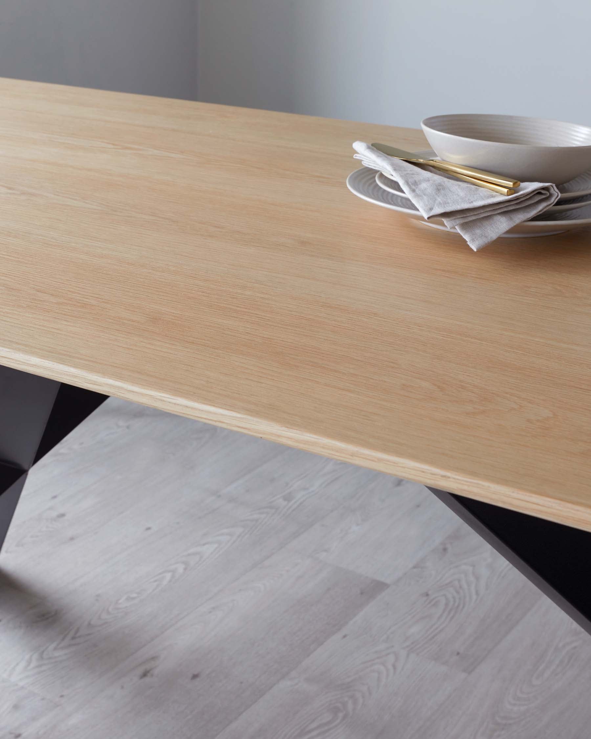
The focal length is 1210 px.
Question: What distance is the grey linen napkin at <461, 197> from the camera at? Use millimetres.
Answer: 1107

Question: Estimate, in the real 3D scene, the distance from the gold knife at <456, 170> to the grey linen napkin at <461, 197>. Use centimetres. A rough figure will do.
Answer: 7

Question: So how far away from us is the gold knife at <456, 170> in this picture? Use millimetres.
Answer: 1168

